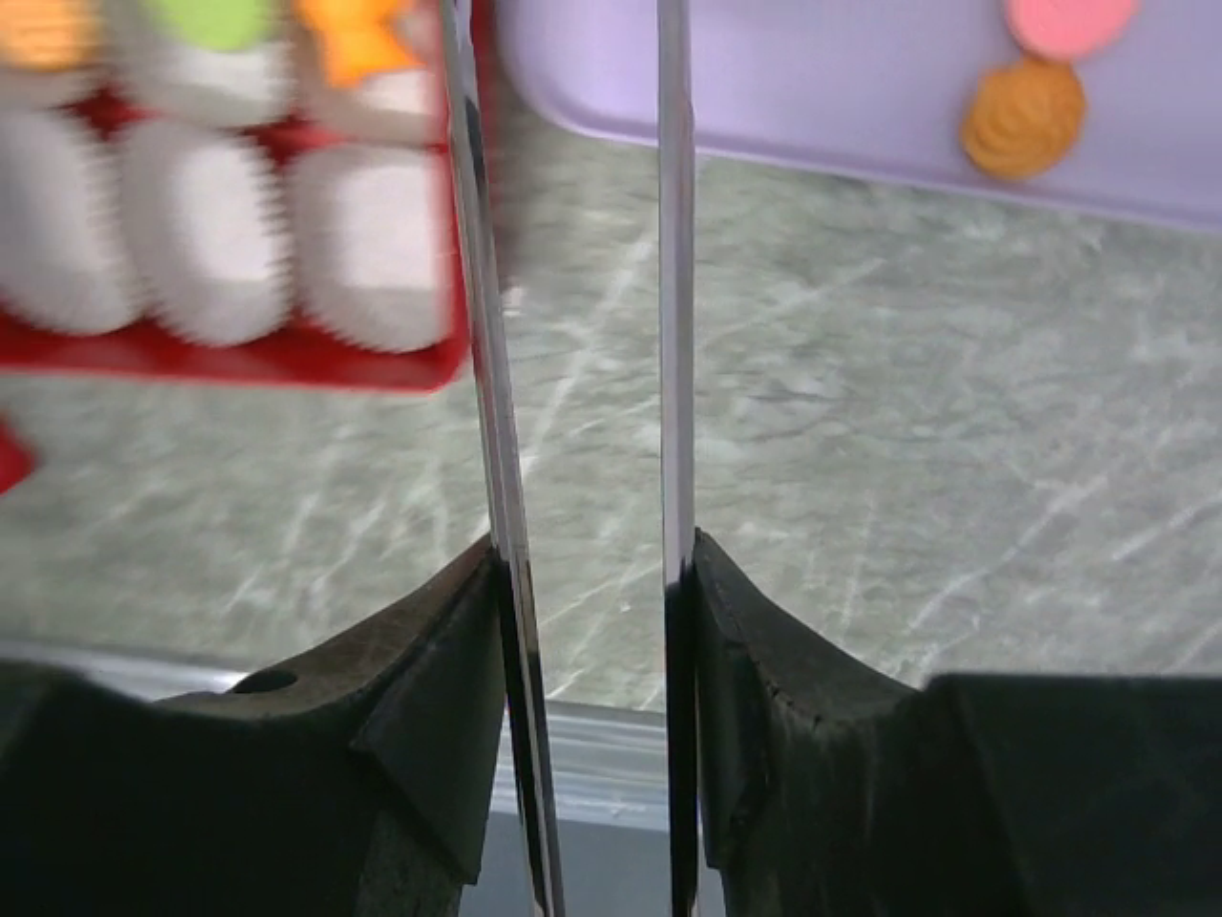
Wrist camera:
(1) What translation vector, in inches, points from the camera to the orange swirl cookie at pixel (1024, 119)? Axes: x right, y down, z forward.
Solution: (5.5, -4.6, 10.2)
